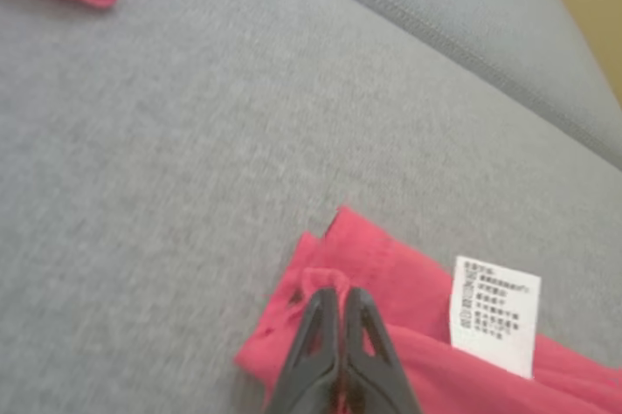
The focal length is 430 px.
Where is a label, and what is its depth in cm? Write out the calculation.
Location: (494, 314)
Endpoints: (449, 312), (536, 320)
Apparent size = sqrt((536 - 449)^2 + (320 - 312)^2) = 87 px
Real size ≈ 2.7 cm
Distance from the camera = focal length * real size / apparent size = 430 * 2.7 / 87 = 13.3 cm
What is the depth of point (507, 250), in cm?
18.7
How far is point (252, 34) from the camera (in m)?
0.187
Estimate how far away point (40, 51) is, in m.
0.129
